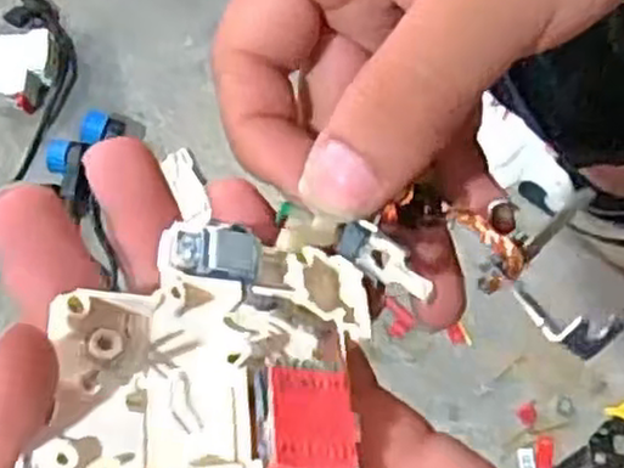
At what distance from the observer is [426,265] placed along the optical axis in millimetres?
212

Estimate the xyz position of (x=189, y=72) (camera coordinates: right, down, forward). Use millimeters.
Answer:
(-120, -158, 830)

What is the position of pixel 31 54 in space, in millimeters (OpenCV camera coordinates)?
(-268, -172, 808)

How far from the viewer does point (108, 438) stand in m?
0.164

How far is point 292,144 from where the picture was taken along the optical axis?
19.7cm

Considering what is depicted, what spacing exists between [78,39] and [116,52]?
0.129ft

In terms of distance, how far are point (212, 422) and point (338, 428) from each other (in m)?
0.025

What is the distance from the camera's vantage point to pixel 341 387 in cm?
17.6

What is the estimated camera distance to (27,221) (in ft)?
0.569

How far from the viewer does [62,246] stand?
0.567 ft

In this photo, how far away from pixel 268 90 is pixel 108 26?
695 millimetres

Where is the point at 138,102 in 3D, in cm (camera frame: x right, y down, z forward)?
(-16.6, -12.6, 81.4)

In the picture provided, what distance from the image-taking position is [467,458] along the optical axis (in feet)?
0.624

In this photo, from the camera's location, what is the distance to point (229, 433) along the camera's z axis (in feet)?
0.574

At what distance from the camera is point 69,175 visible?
30.87 inches

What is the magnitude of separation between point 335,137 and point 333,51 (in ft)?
0.111
